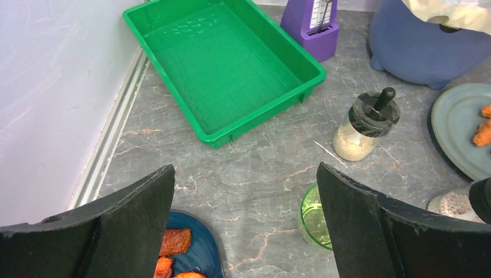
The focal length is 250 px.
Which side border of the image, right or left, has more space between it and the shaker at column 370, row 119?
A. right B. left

B

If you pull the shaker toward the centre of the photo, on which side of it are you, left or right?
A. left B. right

A

